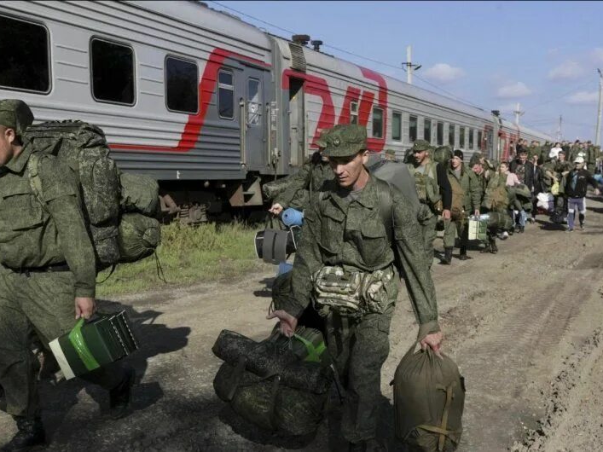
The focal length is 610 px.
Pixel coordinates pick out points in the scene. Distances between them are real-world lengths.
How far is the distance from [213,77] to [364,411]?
7720mm

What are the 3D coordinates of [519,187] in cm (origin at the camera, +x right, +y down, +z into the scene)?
(538, -96, 1516)

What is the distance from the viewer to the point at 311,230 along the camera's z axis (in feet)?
11.1

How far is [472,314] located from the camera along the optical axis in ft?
21.9

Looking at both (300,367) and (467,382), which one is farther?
(467,382)

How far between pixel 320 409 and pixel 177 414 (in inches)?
49.8

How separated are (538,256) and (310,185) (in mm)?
6572

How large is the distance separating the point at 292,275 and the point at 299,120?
30.4 ft

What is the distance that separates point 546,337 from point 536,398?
5.32ft

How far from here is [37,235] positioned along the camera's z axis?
3237 millimetres

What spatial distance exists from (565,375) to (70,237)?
376 cm

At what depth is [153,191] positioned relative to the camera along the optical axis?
3.87 meters

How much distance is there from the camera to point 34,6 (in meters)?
6.94

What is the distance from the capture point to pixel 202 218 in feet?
35.5

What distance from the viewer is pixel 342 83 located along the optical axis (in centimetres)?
1391

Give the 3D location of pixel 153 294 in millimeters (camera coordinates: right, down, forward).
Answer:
(-1756, 812, 7209)

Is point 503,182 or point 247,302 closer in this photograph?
point 247,302

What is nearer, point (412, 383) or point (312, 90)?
point (412, 383)

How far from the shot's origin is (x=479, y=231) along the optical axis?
1009cm

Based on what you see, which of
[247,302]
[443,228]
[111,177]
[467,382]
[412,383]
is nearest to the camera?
[412,383]

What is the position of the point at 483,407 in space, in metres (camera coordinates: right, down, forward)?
(1.23, 1.23, 4.17)

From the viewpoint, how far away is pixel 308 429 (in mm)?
3061

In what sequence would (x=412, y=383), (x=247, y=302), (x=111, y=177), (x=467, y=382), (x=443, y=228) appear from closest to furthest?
(x=412, y=383), (x=111, y=177), (x=467, y=382), (x=247, y=302), (x=443, y=228)
